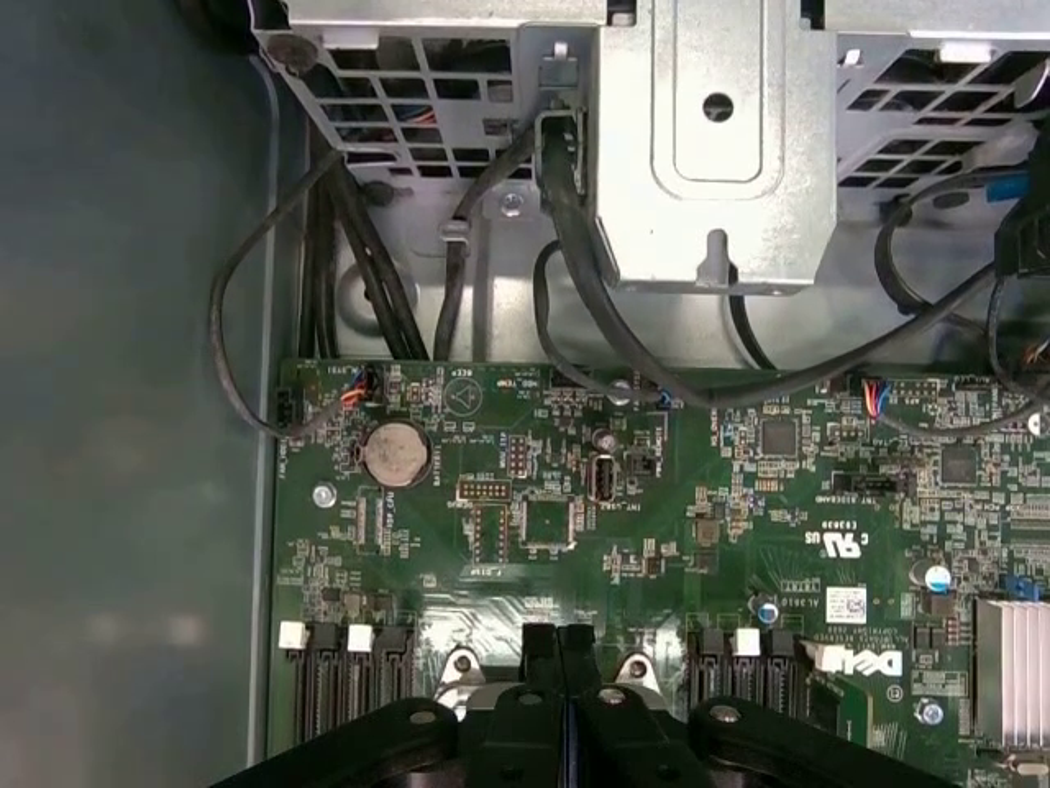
Q1. Is the metal drive cage closer to the image's left edge than to its right edge?
A1. no

Q2. If this image had been mistakenly mirrored left-to-right, on which side of the metal drive cage would the coin battery at <396, 452> appear, left or right?
A2. right

Q3. If the camera's view of one object were obstructed by the other after lining them up, which would be doing the obstructing, the metal drive cage or the coin battery at <396, 452>?
A3. the metal drive cage

Q4. Suppose a lens blur is added that grows stronger with distance from the camera. Which of the coin battery at <396, 452> or the metal drive cage would be less blurred?
A4. the metal drive cage

